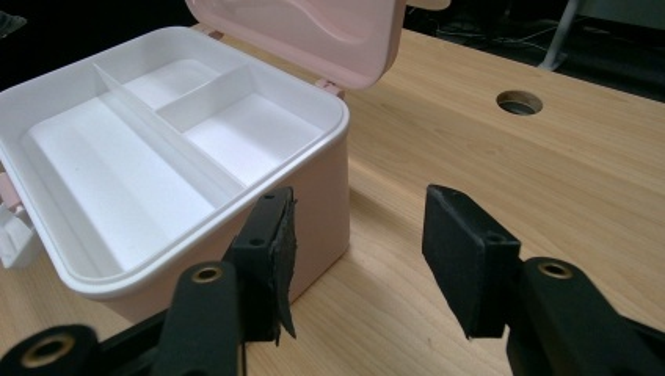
**Question:** How far does the camera sit from the spot at (x=206, y=74)?
a) 130 millimetres
b) 283 millimetres
c) 613 millimetres
**Answer:** b

**Question:** Which object, the spot at (x=497, y=138) or the spot at (x=33, y=99), has more distance to the camera?
a) the spot at (x=33, y=99)
b) the spot at (x=497, y=138)
**Answer:** b

**Question:** From the camera, how far is the spot at (x=308, y=276)?
a) 446 millimetres
b) 247 millimetres
**Answer:** b

